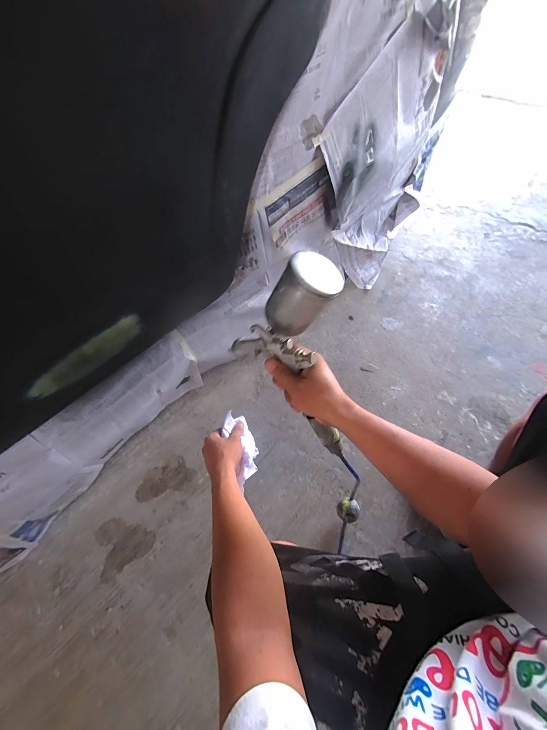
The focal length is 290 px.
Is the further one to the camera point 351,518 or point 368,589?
point 351,518

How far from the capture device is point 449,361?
1.025m

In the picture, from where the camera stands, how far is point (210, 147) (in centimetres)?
51.6

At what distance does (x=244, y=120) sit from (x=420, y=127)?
2.409 ft

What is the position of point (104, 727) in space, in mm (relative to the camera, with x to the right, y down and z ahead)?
(-347, 746, 598)

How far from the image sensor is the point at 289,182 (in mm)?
675

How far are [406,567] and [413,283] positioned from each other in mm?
1118

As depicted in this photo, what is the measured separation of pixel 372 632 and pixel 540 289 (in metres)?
1.398

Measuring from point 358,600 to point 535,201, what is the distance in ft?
6.417

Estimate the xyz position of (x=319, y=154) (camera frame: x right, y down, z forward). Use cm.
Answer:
(10.9, -49.5, 68.5)

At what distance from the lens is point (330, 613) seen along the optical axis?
0.389 meters

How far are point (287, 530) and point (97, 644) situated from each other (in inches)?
19.54

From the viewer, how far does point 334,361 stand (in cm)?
105.0

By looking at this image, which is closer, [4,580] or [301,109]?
[301,109]

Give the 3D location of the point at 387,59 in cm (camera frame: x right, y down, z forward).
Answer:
(25.5, -68.5, 65.1)

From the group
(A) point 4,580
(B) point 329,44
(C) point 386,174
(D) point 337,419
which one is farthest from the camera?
(C) point 386,174

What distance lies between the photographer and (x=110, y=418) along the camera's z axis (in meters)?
0.754

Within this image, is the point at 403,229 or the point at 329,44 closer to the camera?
the point at 329,44

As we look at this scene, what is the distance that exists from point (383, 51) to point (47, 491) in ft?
4.145

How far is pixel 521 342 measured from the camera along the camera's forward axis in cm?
105.0

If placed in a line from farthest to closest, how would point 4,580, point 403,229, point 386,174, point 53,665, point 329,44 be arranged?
1. point 403,229
2. point 386,174
3. point 4,580
4. point 53,665
5. point 329,44

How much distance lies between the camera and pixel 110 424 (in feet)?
2.491

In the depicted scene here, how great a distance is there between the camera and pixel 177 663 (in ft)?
2.098
